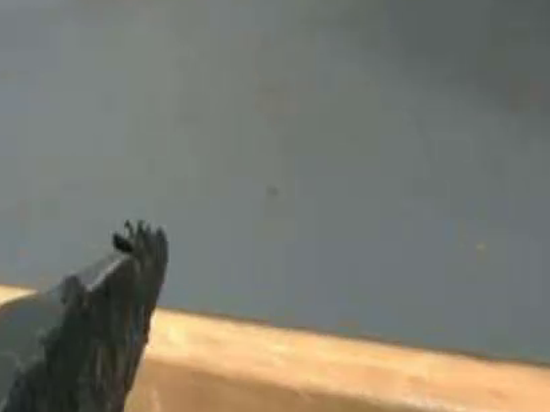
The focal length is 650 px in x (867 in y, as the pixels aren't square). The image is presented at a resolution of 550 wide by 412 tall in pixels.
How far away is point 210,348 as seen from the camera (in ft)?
0.700

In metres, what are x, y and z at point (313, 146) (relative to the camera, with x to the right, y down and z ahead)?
(0.017, -0.019, 0.284)

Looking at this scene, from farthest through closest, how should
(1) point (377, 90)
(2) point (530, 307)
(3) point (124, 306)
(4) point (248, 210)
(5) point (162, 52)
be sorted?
1. (5) point (162, 52)
2. (1) point (377, 90)
3. (4) point (248, 210)
4. (2) point (530, 307)
5. (3) point (124, 306)

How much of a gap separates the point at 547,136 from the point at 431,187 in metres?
0.055

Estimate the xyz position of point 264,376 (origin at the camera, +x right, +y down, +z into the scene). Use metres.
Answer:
(-0.003, 0.040, 0.202)

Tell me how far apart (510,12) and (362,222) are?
0.171 metres

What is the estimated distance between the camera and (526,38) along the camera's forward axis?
12.79 inches

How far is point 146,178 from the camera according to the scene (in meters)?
0.290

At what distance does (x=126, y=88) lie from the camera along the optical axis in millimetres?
361

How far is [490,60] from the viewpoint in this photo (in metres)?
0.314

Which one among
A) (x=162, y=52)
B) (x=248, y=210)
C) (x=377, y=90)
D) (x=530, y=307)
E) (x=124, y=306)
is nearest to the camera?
(x=124, y=306)

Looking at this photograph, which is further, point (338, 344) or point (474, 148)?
point (474, 148)

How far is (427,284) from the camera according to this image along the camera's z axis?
0.210 meters

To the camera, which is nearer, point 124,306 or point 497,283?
point 124,306

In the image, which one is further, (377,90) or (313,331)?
(377,90)

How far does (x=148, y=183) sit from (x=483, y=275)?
0.146 meters

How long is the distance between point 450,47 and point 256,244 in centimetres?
15.0

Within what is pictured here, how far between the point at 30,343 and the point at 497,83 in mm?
251

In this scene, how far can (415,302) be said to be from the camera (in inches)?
8.14

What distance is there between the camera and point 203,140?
30.5 cm

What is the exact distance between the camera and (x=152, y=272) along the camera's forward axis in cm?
12.7

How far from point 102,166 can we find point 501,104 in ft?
0.585

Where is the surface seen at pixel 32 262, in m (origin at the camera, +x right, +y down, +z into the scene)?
(-0.090, 0.016, 0.263)
